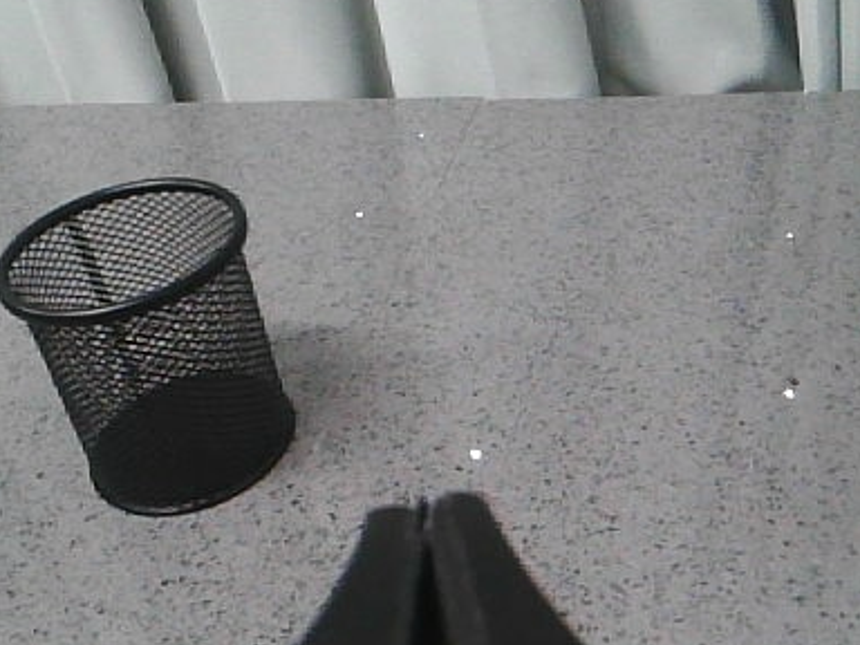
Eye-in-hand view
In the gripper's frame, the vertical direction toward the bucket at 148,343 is down.
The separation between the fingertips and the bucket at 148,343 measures 26.3 centimetres.
